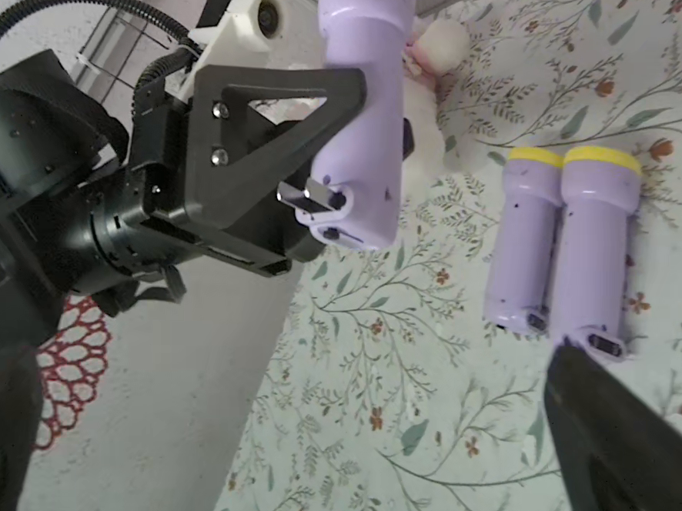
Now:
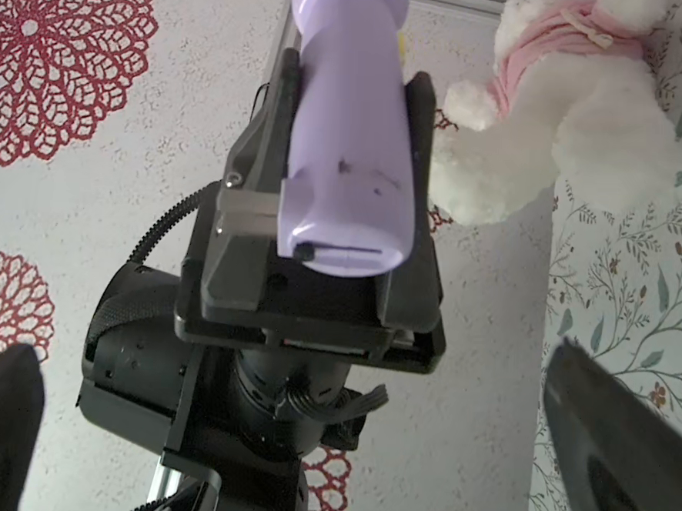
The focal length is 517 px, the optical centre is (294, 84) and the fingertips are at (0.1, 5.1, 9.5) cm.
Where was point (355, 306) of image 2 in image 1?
[266, 235]
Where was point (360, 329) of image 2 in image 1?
[264, 251]
